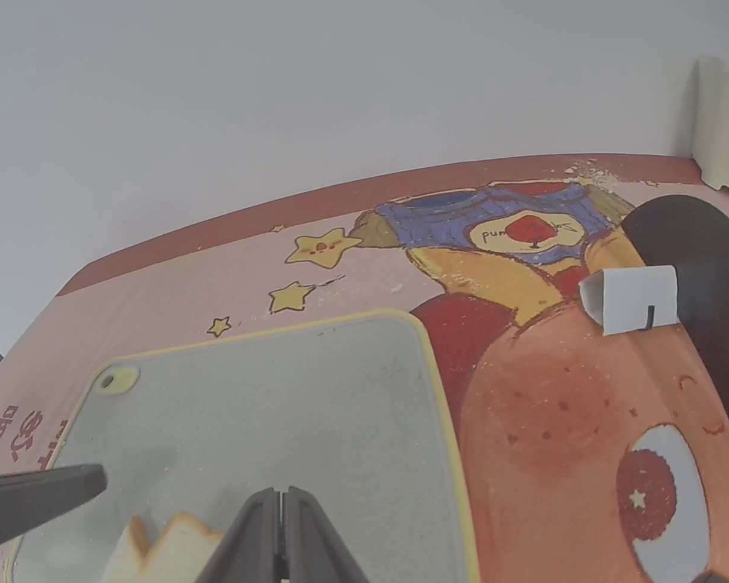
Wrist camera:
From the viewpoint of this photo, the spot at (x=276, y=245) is 30.1 centimetres away.
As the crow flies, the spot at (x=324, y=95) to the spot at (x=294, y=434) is 35.8 centimetres.
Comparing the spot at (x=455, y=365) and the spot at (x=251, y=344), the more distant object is the spot at (x=251, y=344).
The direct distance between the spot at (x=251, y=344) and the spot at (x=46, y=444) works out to 19.3 centimetres.
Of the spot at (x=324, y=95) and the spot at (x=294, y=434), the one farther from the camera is the spot at (x=324, y=95).
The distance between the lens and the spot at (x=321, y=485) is 11.5 centimetres.
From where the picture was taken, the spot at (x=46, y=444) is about 13.8 centimetres away.
